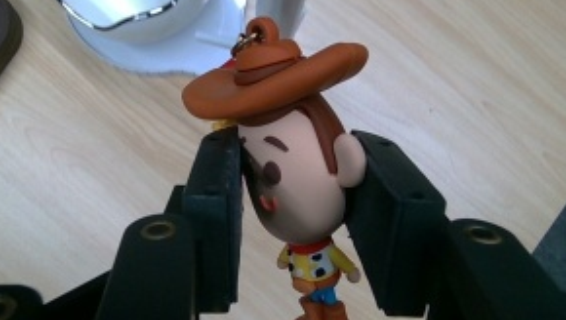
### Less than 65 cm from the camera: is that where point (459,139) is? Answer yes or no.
Yes.

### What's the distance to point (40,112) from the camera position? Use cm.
36.6 cm.

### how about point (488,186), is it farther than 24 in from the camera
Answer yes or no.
No.

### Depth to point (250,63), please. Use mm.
97 mm.

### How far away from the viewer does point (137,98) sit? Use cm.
37.6 cm.

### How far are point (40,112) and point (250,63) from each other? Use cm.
34.2 cm.

